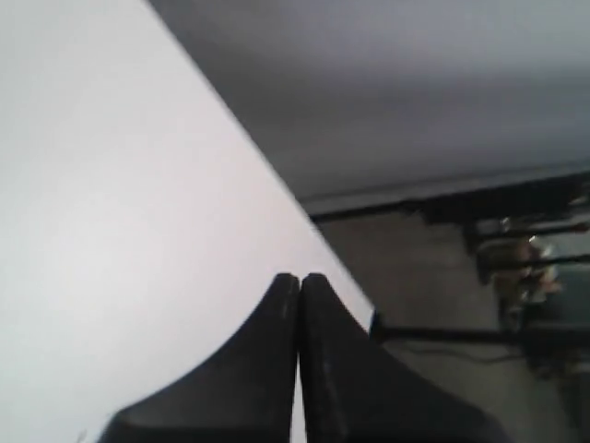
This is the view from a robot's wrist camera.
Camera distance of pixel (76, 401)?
Looks like 0.284 m.

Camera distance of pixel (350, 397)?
Looks like 0.061 m.

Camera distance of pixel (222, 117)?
Looks like 0.462 m.

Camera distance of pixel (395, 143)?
Looks like 0.970 m.

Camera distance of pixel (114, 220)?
Looks like 0.331 m.

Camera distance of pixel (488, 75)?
Looks like 0.807 m.

